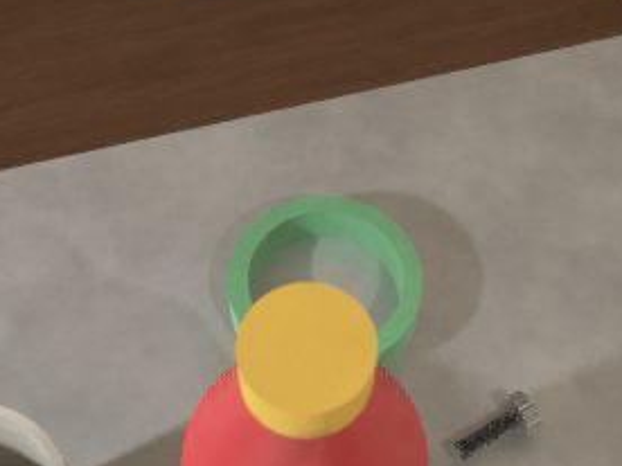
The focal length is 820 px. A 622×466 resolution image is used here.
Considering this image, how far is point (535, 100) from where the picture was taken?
50.5cm

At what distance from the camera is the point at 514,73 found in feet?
1.701

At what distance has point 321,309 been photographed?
0.600 feet

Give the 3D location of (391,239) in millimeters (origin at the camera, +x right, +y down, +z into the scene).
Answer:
(41, 3, 418)

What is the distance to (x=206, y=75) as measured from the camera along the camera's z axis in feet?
5.941

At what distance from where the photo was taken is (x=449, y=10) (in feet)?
6.374

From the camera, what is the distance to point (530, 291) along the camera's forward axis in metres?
0.430

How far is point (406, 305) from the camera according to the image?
39.8cm

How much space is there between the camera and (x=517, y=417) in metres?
0.379

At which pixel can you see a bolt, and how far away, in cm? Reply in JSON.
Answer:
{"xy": [510, 422], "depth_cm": 37.8}

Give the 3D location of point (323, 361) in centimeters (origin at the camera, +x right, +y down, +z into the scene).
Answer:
(0.3, 2.6, 17.6)
